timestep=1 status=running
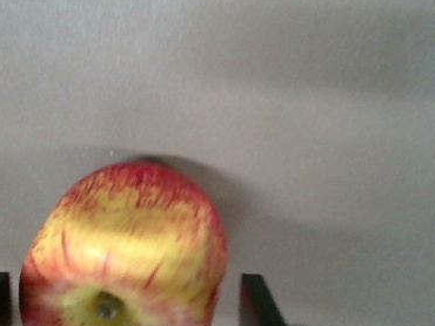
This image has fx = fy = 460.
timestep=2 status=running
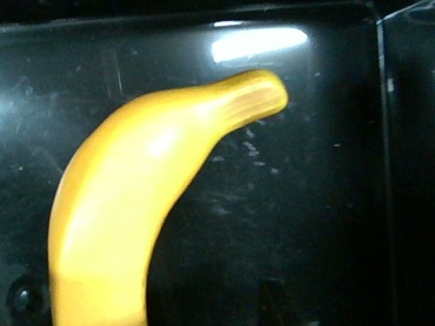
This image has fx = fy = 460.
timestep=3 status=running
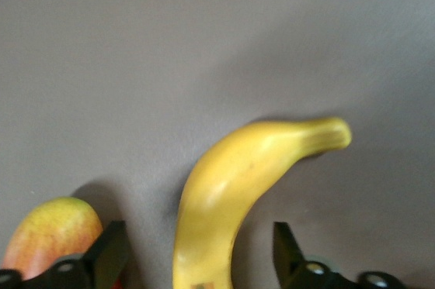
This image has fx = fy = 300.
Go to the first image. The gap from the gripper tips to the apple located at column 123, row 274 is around 4 cm.
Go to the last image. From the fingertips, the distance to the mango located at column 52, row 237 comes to 8 cm.
